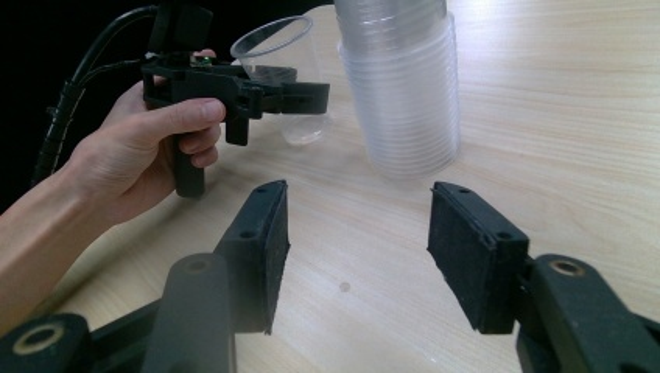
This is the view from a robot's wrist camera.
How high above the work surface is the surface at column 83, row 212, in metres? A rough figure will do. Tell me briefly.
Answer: Its height is 0.05 m.
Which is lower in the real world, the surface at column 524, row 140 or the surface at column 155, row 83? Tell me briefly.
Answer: It's the surface at column 524, row 140.
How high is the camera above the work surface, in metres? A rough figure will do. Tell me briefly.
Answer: The camera is at 0.17 m.
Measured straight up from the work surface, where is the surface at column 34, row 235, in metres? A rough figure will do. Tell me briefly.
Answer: It's 0.06 m up.
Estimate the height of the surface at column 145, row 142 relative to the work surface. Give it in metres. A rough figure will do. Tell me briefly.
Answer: It's 0.08 m up.
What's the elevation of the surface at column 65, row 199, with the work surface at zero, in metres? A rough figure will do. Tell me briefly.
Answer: It's 0.07 m up.
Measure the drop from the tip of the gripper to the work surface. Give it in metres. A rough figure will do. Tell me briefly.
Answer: The tips are 0.09 m up.
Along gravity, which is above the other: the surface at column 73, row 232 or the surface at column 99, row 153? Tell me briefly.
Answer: It's the surface at column 99, row 153.
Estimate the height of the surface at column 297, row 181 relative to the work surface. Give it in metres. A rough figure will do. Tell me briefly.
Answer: Its height is 0.00 m.
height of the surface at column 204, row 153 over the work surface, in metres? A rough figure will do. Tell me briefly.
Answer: It's 0.04 m up.
